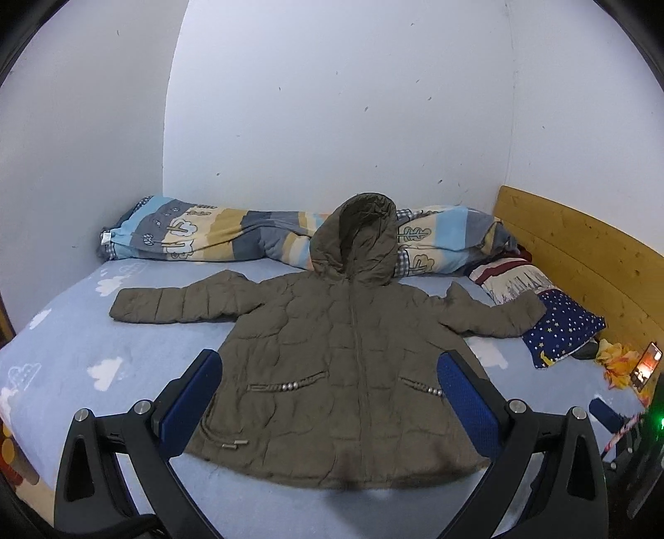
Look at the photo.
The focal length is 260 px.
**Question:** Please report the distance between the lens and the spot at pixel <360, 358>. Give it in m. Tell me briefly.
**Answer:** Roughly 0.455 m from the viewpoint.

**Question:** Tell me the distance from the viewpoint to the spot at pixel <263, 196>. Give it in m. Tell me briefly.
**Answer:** Close to 1.220 m.

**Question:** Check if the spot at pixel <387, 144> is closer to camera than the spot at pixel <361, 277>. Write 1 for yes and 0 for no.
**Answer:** 0

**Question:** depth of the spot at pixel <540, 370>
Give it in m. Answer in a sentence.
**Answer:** The depth is 0.455 m.

